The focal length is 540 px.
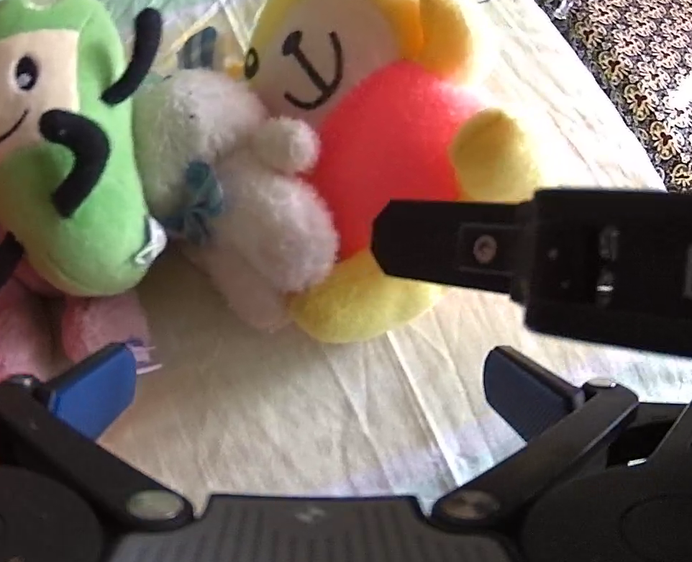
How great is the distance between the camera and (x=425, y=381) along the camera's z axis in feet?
0.773

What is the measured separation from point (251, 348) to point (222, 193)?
0.245ft

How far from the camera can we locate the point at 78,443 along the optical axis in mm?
73

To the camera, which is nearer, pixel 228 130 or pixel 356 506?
pixel 356 506

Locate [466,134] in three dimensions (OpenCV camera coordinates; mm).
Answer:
(38, -45, 159)

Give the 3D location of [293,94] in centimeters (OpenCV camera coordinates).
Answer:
(-2.2, -8.0, 21.9)

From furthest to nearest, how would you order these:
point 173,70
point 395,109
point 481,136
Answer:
point 173,70, point 395,109, point 481,136

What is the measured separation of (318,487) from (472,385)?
3.20 inches

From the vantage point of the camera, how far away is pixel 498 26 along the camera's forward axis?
32.0 cm

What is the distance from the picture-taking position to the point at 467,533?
0.062 meters

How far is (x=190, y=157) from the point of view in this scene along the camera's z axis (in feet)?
0.659

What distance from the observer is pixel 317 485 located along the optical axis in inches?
8.57

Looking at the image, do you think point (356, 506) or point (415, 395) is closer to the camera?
point (356, 506)

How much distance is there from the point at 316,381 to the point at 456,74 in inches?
5.60

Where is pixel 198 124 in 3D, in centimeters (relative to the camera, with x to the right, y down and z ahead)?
(-5.7, -6.0, 19.7)

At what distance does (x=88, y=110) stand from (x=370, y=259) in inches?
4.71

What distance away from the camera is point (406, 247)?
0.112m

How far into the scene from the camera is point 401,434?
0.227m

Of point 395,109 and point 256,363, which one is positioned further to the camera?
point 256,363

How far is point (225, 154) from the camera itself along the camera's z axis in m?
0.205

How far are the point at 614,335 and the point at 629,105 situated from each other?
0.522 metres

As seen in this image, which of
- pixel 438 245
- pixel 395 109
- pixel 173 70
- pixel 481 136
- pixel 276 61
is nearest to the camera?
pixel 438 245
